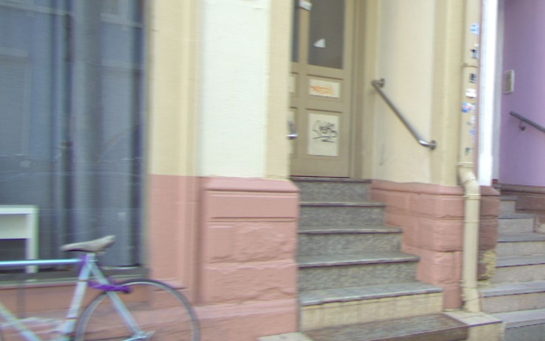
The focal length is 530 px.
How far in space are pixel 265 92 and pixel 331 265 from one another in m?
1.35

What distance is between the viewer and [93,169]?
13.0ft

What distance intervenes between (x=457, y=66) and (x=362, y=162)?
136 cm

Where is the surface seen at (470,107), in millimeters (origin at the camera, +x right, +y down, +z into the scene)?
(1632, -503, 4274)

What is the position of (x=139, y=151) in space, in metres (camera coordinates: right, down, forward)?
(-0.86, -0.12, 3.68)

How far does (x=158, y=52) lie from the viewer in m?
3.41

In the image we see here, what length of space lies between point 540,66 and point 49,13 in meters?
4.73

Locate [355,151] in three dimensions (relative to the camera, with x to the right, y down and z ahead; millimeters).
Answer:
(819, -179, 5203)

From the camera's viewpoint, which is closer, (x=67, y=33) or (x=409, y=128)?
(x=67, y=33)

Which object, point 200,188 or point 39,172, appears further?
point 39,172

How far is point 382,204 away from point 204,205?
2.01 metres

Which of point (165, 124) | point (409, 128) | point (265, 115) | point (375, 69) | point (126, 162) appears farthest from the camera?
point (375, 69)

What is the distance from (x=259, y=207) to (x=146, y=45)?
121 cm

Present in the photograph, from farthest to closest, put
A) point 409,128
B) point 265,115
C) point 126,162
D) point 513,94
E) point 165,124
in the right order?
1. point 513,94
2. point 409,128
3. point 126,162
4. point 265,115
5. point 165,124

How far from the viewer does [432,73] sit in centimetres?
433

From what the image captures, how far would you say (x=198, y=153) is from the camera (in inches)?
137

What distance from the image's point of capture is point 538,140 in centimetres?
555

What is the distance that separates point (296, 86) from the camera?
5067mm

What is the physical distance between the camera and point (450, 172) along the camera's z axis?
4288mm

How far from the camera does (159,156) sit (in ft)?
11.2

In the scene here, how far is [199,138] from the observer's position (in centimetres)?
351

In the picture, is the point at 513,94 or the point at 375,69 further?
the point at 513,94

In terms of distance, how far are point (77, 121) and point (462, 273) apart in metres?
3.06
